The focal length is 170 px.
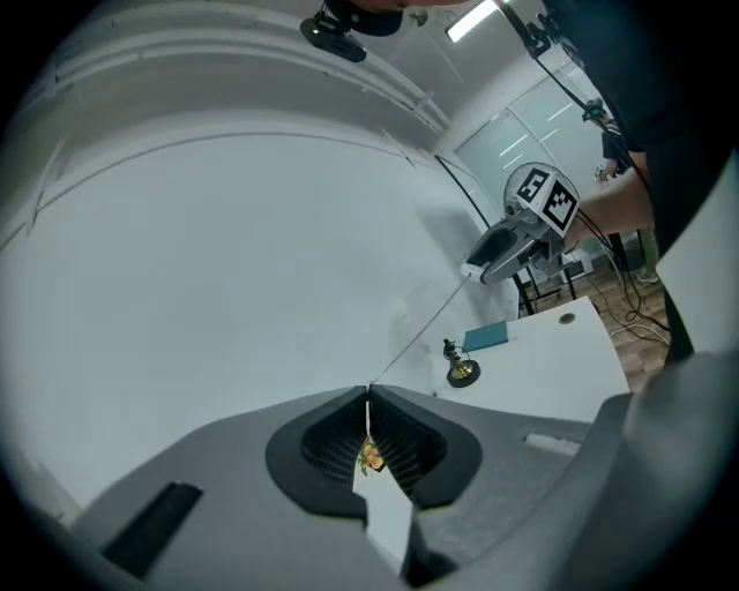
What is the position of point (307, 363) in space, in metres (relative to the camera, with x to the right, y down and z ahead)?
(-0.163, 0.174, 0.427)

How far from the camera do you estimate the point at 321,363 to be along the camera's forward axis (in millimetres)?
446

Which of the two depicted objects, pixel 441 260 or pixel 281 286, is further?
pixel 441 260

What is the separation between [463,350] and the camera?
745 millimetres

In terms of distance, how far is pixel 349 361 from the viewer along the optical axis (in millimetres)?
489

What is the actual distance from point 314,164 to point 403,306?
2.729 ft

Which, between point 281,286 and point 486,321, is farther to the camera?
point 486,321

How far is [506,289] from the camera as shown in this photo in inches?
66.05

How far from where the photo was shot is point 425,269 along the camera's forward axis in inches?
34.51

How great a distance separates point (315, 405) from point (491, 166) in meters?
3.37

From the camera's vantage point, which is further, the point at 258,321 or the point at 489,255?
the point at 258,321

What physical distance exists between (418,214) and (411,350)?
0.92 m

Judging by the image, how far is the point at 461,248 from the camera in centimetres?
127.6

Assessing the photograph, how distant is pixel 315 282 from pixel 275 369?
0.28m

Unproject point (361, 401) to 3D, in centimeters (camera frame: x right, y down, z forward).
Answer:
(-0.5, 6.3, 9.6)

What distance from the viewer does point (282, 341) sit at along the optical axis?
41.3cm

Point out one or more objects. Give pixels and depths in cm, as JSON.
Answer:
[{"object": "tape", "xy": [423, 330], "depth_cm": 55.9}]

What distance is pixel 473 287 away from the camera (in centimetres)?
114.9
